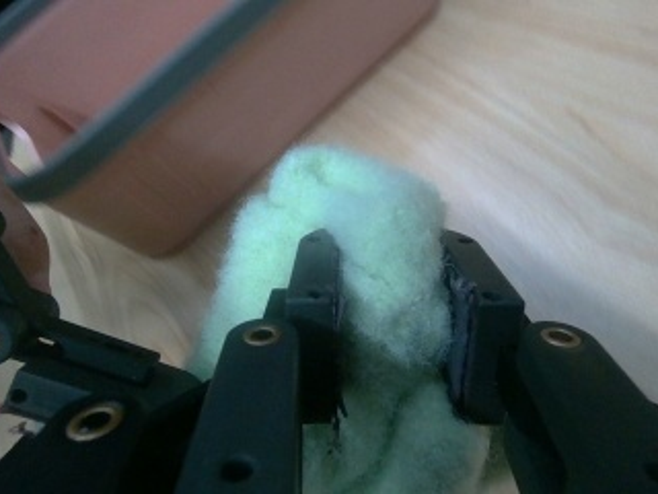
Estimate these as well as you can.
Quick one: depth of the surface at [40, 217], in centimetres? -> approximately 33.0 cm
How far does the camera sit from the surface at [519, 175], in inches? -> approximately 7.9 in
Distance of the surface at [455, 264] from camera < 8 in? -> yes
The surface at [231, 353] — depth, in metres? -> approximately 0.066 m
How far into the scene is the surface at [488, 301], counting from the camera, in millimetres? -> approximately 73 mm
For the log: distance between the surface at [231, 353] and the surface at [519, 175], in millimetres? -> approximately 175 mm
